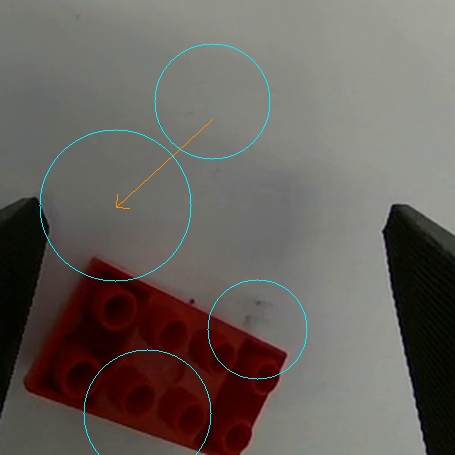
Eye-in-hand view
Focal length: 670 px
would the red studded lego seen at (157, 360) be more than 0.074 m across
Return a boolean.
False
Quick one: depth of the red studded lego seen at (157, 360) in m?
0.156 m.
